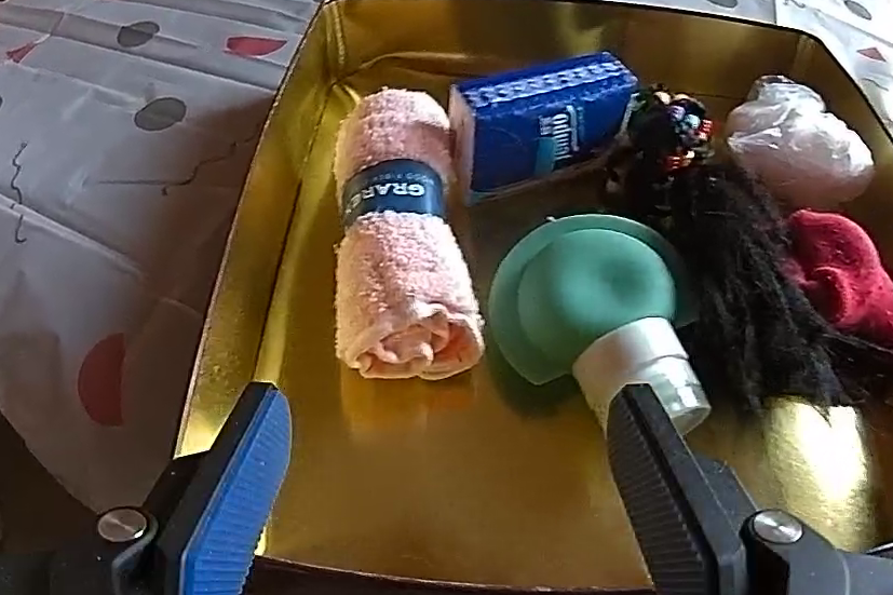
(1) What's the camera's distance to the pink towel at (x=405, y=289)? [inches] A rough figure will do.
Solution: 8
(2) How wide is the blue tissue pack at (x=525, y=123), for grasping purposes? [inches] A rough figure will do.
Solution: 2
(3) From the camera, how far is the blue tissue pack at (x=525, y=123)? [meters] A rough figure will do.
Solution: 0.26
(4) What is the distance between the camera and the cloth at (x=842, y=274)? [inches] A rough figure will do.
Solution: 8
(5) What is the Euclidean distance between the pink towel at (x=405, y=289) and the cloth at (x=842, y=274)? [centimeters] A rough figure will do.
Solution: 16
